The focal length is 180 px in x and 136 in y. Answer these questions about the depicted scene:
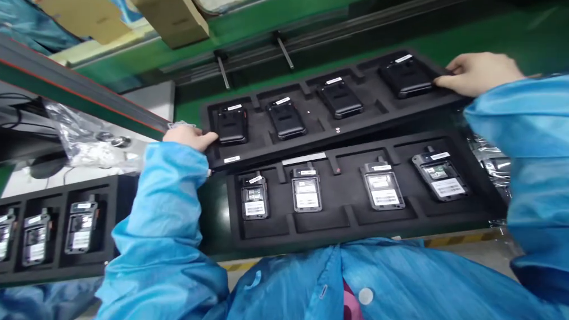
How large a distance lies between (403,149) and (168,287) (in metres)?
0.453

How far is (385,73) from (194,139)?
405 mm

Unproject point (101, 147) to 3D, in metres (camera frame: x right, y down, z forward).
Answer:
(-0.555, -0.049, 0.568)

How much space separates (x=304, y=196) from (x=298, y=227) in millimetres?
81

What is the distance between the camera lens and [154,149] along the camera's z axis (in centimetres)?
28.1

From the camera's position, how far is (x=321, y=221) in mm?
336

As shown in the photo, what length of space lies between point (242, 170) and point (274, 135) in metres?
0.130

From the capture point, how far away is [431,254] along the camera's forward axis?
0.706 feet

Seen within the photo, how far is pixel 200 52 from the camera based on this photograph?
0.850m

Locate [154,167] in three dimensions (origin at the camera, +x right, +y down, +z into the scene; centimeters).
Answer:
(-19.6, 1.6, 27.5)

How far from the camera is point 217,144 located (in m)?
0.363

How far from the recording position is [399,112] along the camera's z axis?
0.293 m

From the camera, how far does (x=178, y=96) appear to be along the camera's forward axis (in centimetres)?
81.1

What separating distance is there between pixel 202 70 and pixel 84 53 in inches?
38.35

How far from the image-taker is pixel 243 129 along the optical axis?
14.45 inches

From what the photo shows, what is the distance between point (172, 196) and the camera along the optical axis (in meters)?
0.270

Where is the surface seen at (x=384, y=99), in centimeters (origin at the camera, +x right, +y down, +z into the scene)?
(18.2, -14.4, 31.8)
